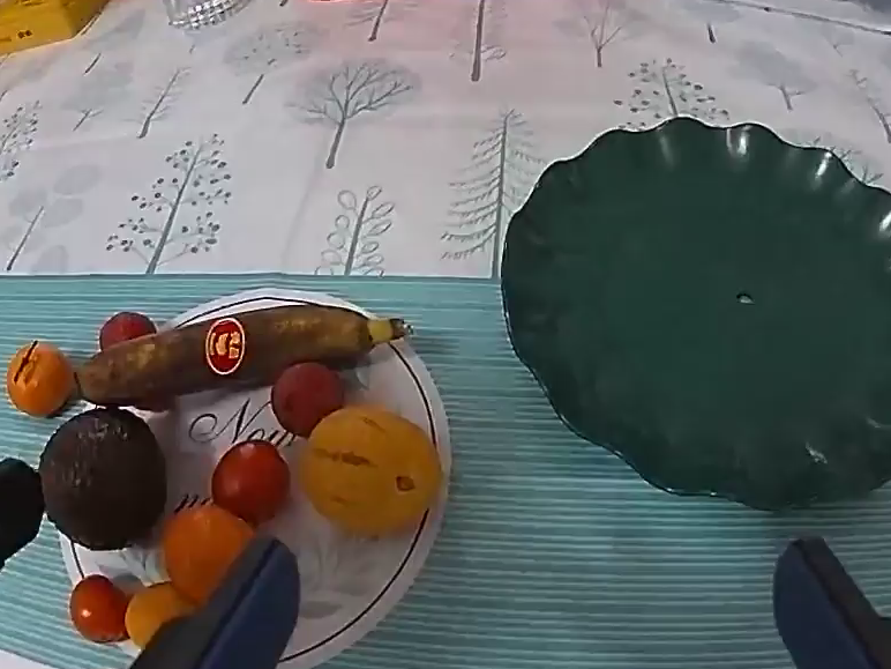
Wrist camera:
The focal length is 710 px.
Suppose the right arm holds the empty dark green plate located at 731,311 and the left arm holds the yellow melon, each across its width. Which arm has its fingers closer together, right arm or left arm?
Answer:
left arm
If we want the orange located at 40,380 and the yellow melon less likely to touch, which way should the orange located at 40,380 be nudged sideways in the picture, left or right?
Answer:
left
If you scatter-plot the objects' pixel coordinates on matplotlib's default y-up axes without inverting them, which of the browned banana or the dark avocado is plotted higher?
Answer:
the dark avocado
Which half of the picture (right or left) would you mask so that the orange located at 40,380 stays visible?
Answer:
right
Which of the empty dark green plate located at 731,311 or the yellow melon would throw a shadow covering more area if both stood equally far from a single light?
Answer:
the empty dark green plate
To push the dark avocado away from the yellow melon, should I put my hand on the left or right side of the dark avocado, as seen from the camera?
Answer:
right
